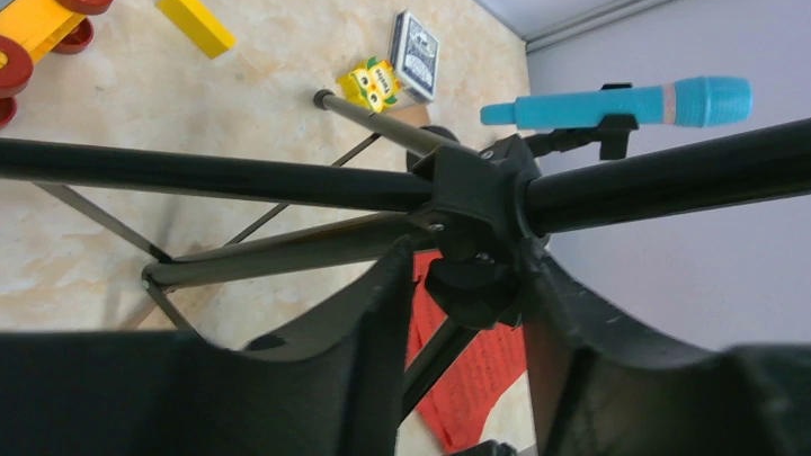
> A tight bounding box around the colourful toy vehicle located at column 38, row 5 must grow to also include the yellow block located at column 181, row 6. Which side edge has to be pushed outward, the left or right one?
right
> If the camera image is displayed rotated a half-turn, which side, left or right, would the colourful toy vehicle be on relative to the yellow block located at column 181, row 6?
right
